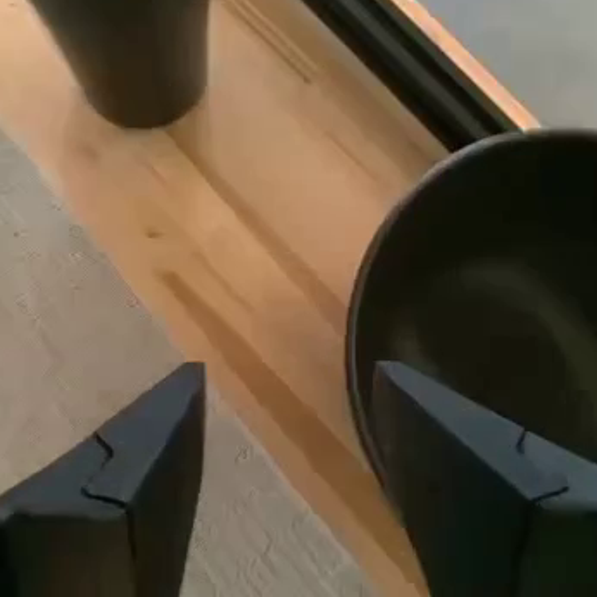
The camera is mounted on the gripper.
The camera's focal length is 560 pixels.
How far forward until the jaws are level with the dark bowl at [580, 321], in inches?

4.0 in

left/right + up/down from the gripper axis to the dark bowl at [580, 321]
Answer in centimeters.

right: 12.0 cm, down: 3.2 cm

